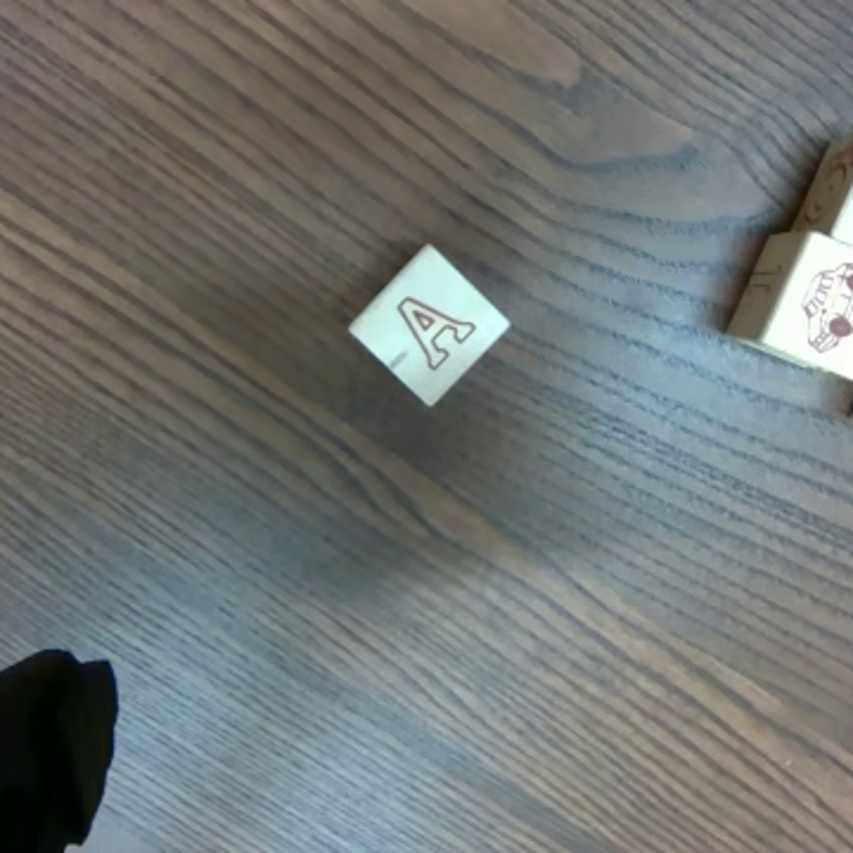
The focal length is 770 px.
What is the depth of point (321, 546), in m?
0.238
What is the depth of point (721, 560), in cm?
23.8
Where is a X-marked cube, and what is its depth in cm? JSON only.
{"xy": [427, 328], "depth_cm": 19.6}
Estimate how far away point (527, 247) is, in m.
0.222
